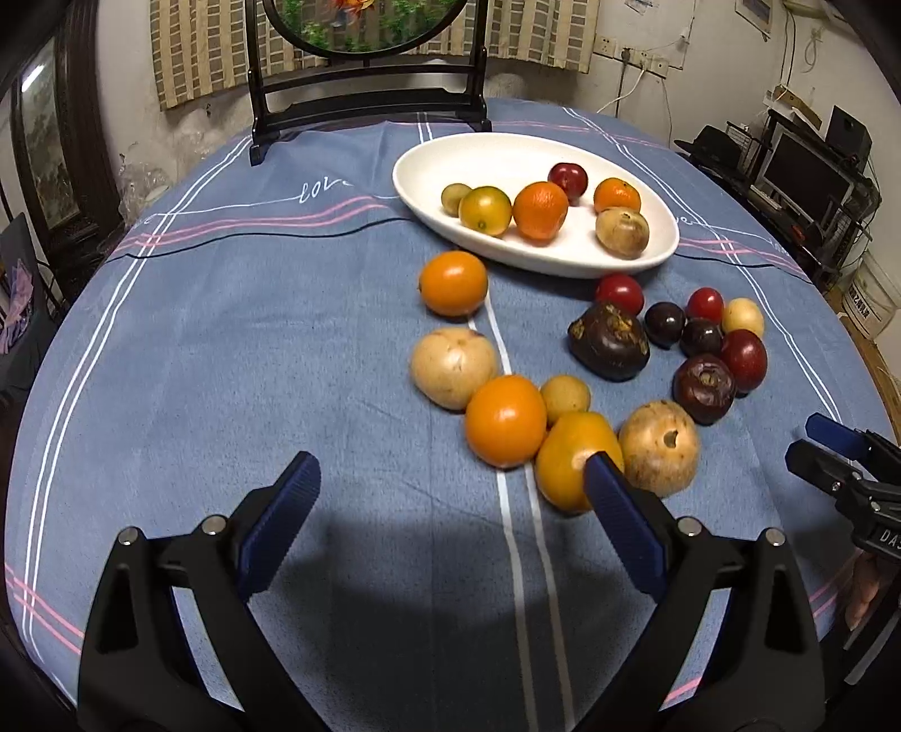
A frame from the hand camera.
> Would pulling the dark red round fruit near (618,288) to the left bring it closer to the centre of the photo?
yes
> If you rotated this photo by 180 degrees, would the dark red round fruit near (618,288) be the higher of the two, compared with the orange near (505,420)?
no
> Hit the dark red round fruit near (618,288) from its right side, as seen in the image: would it move toward the picture's middle?
yes
> Leaving out the nearer of the orange near (505,420) and the dark red round fruit near (618,288) to the camera, is the dark red round fruit near (618,288) the one left?
yes
